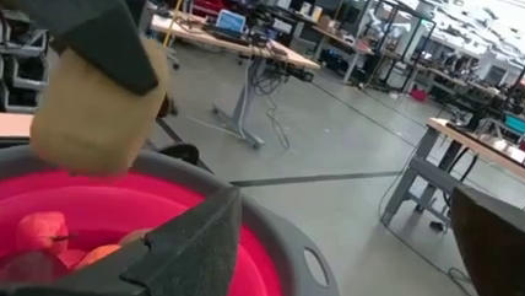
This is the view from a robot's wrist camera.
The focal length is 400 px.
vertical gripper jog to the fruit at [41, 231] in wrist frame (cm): down 8.2
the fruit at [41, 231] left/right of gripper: left
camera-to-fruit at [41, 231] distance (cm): 23.5
